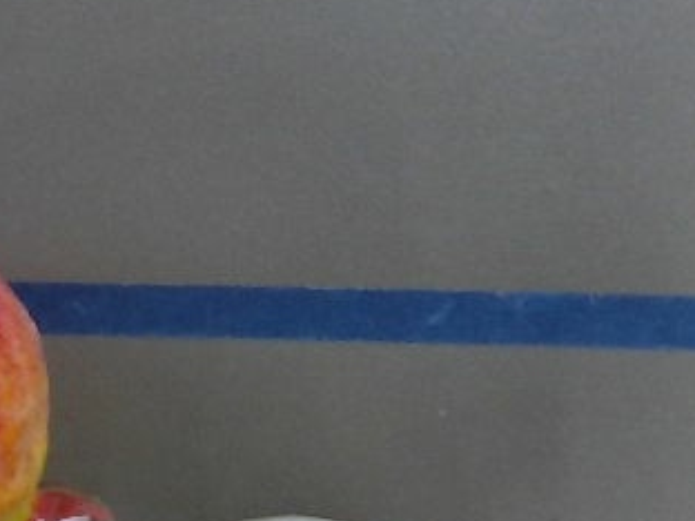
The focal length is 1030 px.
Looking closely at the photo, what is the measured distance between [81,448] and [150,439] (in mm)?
13

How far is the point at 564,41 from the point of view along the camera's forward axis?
7.82 inches

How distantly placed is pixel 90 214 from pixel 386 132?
59 millimetres

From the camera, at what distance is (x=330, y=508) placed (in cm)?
19.4

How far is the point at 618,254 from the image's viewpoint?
19.8 centimetres

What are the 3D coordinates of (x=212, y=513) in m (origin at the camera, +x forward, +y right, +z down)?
(0.192, -0.025, 0.047)

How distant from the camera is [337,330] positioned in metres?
0.20

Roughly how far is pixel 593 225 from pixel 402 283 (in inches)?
1.46

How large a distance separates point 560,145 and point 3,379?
4.37 inches

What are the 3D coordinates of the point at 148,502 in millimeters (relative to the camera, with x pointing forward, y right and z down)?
(191, -37, 45)

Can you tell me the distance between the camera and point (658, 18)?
20.0 centimetres

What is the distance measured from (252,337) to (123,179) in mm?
39

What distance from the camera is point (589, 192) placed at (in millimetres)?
198

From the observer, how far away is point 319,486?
194mm

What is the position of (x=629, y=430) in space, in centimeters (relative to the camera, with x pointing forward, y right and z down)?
(19.8, 5.1, 3.1)

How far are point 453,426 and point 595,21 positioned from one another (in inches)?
3.18

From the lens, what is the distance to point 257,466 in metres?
0.19

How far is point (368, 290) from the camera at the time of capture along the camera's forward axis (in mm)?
195
